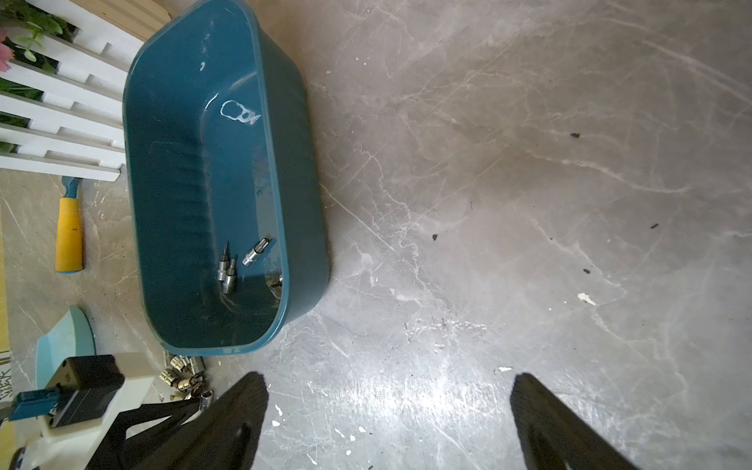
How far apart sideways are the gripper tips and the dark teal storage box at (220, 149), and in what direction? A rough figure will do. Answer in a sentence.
Lining my fingers up with the dark teal storage box takes a sideways move of 18 cm left.
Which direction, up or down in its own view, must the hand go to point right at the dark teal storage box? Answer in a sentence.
In my own camera frame, to point at the dark teal storage box I have to go up.
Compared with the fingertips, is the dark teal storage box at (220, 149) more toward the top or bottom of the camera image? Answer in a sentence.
The dark teal storage box at (220, 149) is nearer the top of the camera image than the fingertips.
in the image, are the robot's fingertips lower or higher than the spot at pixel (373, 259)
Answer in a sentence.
In the image, the robot's fingertips appear lower than the spot at pixel (373, 259).
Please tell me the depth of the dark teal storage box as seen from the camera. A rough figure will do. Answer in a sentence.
Along the camera's viewing axis, the dark teal storage box is 28 cm out.
